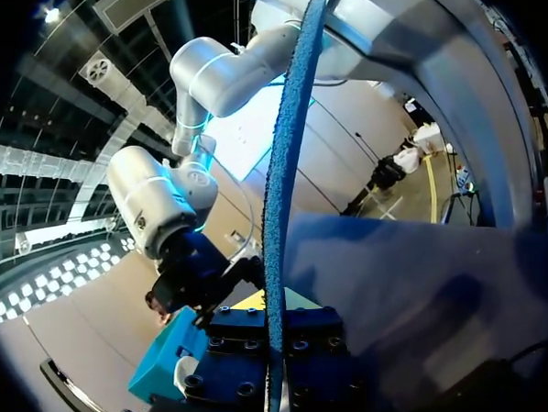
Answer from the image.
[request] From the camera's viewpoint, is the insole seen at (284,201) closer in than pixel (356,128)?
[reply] yes
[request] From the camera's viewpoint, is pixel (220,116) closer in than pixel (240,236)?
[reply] yes
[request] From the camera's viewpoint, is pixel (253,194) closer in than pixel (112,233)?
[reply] yes
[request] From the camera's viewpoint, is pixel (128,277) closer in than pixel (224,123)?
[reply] no
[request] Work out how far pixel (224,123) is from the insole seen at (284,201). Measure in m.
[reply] The distance is about 1.84 meters.
